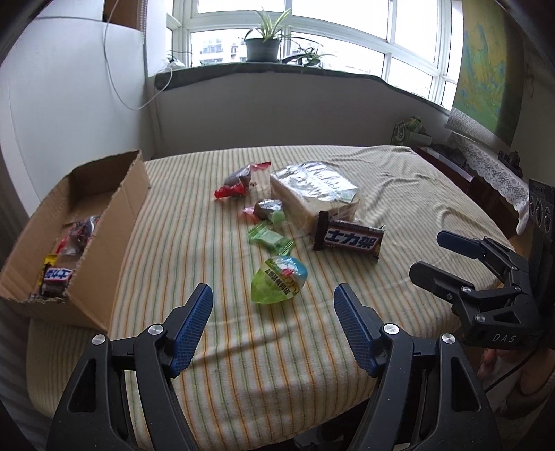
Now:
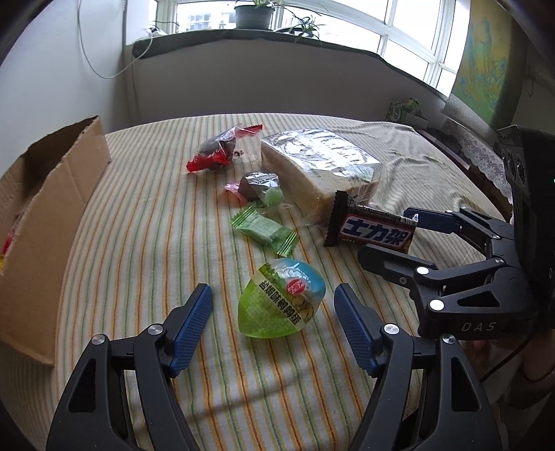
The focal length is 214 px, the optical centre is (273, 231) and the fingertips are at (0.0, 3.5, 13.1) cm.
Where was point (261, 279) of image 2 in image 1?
[266, 268]
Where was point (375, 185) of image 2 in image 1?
[354, 205]
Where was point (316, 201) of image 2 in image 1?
[305, 218]
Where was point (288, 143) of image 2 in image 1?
[289, 176]
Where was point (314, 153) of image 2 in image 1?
[307, 183]
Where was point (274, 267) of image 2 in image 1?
[274, 261]
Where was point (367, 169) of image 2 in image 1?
[348, 193]
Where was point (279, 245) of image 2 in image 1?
[280, 249]
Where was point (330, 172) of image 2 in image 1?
[316, 198]
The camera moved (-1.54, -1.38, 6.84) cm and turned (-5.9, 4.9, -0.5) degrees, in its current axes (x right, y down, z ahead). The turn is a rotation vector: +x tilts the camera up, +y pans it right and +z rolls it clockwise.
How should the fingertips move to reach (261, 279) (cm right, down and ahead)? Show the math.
Match in image 1: (266, 268)
Lens distortion: small
Corrected for the turn = (266, 268) rotated by (5.9, -4.9, 0.5) degrees = (248, 246)
Parallax in y = 246 − 279 = -33 px
Pixels from centre = 246 − 231 = 15 px
Depth = (focal length × move down − pixels from centre × move ahead) ÷ parallax = (214 × (-1.38) − 15 × 6.84) ÷ (-33) = (-295.32 − 102.6) ÷ (-33) = -397.92 ÷ (-33) = 12.1 cm
Right of the camera = (x − centre x) × depth ÷ focal length = (261 − 273) × 12.1 ÷ 214 = -0.7 cm
Down from the camera = (y − centre y) × depth ÷ focal length = (279 − 231) × 12.1 ÷ 214 = 2.7 cm
Offset = (right, down, depth) − fingertips = (-0.7, 2.7, 12.1) − (0.0, 3.5, 13.1) = (-0.7, -0.8, -1.0) cm
Between the fingers? yes
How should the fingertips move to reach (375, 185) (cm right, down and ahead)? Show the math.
Match in image 1: (354, 205)
Lens distortion: too large to triangulate
Depth ≈ 16.5 cm
Right of the camera ≈ 8.7 cm
Down from the camera ≈ -3.9 cm
Offset = (right, down, depth) − fingertips = (8.7, -3.9, 16.5) − (0.0, 3.5, 13.1) = (8.7, -7.4, 3.4) cm
Between the fingers? no
